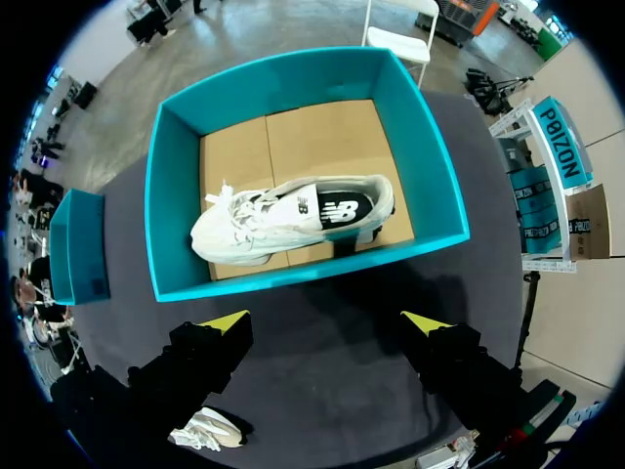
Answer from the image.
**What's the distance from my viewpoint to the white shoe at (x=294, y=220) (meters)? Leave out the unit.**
0.217

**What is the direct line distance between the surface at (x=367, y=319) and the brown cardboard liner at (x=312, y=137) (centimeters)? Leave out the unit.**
32.3

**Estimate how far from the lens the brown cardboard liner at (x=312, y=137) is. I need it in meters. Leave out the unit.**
0.326

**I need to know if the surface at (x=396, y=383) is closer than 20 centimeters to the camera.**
No.

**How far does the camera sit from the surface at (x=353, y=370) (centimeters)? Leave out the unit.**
31.5

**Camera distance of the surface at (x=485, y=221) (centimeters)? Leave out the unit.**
33.1

